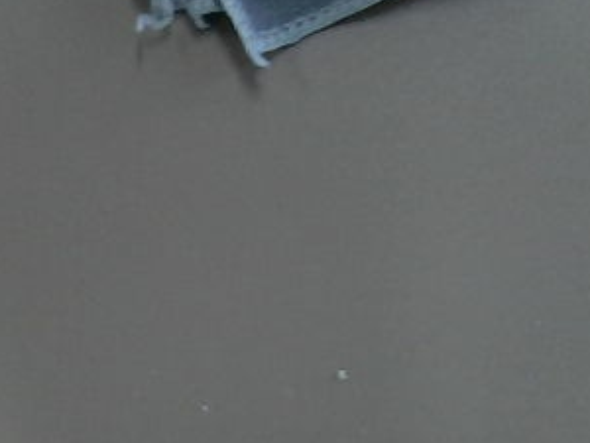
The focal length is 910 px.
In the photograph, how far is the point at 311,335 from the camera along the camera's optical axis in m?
0.28

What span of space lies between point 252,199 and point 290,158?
0.02 m

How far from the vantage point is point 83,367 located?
29.0 cm

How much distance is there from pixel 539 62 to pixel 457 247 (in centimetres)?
6.0

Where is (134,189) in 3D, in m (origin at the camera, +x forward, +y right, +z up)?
(0.296, -0.052, 0.010)

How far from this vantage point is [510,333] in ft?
0.91

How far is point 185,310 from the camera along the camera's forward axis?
0.29 m

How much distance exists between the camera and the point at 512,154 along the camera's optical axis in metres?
0.28

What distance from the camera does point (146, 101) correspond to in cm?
29.9

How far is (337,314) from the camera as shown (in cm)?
28.4

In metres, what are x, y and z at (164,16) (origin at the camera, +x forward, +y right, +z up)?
(0.298, -0.042, 0.065)

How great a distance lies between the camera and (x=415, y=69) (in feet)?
0.96

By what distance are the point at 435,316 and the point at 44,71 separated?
0.15 m

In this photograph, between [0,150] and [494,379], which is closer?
[494,379]

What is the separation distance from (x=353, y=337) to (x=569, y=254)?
68 millimetres

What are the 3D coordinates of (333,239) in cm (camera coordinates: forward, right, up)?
(28.7, 1.2, -0.6)

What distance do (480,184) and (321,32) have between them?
69 mm

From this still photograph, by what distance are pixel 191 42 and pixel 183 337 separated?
9.5cm

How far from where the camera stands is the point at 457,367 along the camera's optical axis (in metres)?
0.28
